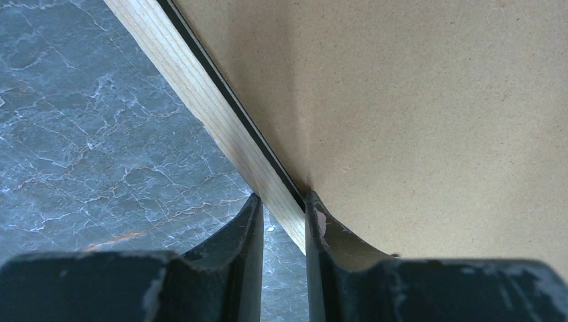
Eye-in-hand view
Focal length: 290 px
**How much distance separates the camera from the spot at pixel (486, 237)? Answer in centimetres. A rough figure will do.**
Maybe 18 cm.

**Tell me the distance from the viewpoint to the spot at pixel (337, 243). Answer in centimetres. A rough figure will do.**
Looks like 8 cm.

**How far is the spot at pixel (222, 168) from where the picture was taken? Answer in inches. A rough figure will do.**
Its depth is about 6 in.

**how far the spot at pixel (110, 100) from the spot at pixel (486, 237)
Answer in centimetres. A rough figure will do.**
~22 cm

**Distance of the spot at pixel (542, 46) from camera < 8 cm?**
no

